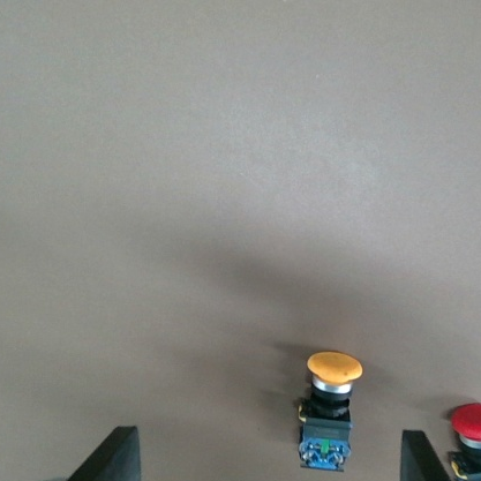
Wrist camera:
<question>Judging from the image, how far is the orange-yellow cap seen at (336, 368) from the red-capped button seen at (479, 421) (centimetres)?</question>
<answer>Approx. 11.4 cm</answer>
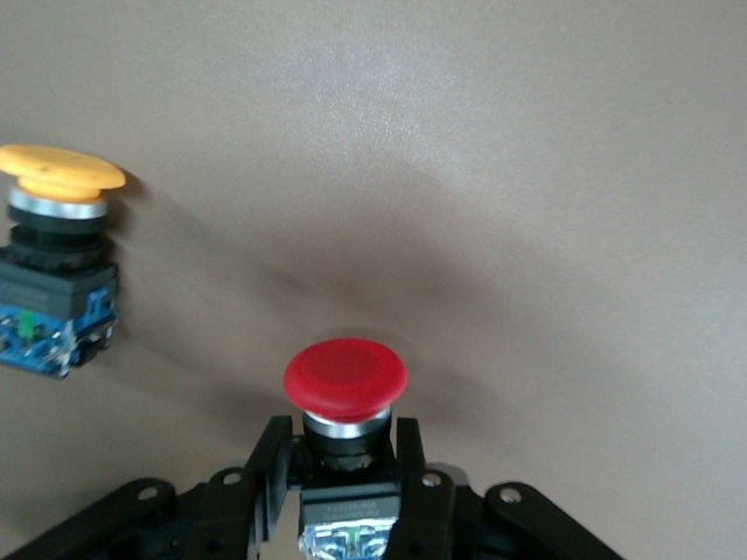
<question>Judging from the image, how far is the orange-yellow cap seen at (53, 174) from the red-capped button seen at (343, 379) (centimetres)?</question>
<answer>Approx. 11.9 cm</answer>
